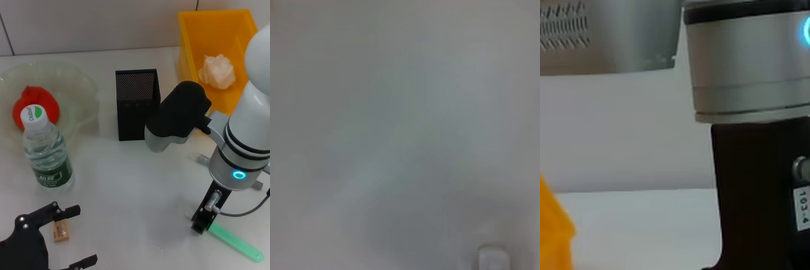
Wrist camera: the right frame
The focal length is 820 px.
How far into the scene is the point at (752, 253), counting from the camera? Report lengths in metres.
Answer:
Around 0.315 meters
The point at (726, 37) is less than 0.64 meters from camera, true? (yes/no)
Answer:
Yes
So how far away from us is the point at (730, 113) in this picture? Report lengths in metres.
Answer:
Around 0.302 meters
how far is the point at (593, 216) from the point at (784, 149) in real life
Report lengths in metres.
Answer:
Around 0.499 meters
Now find how far the point at (730, 113) is from the point at (752, 253). Report lengths in metres.
Answer:
Around 0.055 meters
